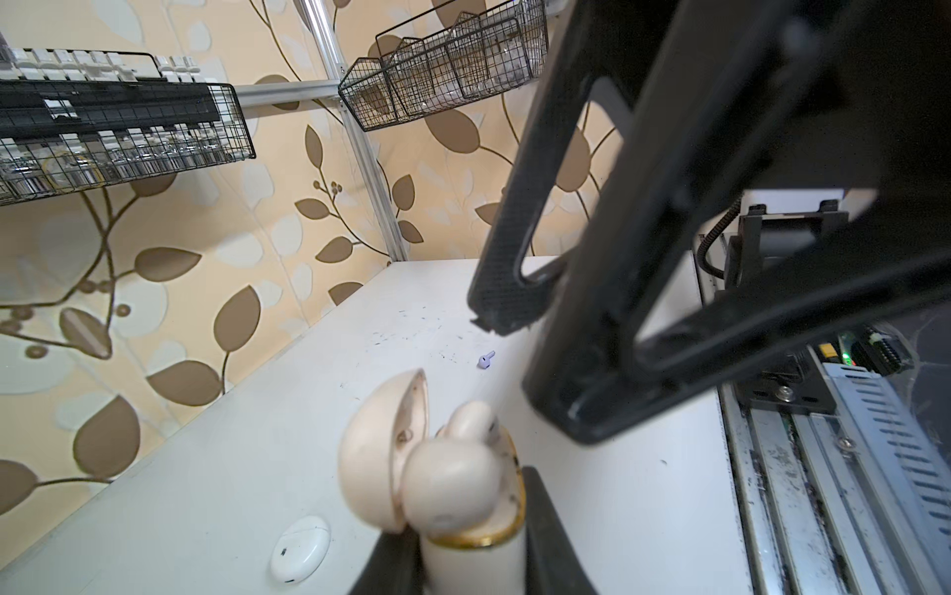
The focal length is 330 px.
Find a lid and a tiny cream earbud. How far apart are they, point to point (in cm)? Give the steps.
Lid: pixel (388, 428), depth ≈ 7.1 cm
Tiny cream earbud: pixel (453, 469), depth ≈ 6.8 cm
Gap across the image ≈ 1.6 cm
Depth gap = 7.1 − 6.8 = 0.3 cm
Distance = √(gap across the image² + depth gap²) = √(1.6² + 0.3²) = 1.6 cm
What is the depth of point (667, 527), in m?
0.254
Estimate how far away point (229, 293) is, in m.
0.600
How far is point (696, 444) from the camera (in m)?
0.301
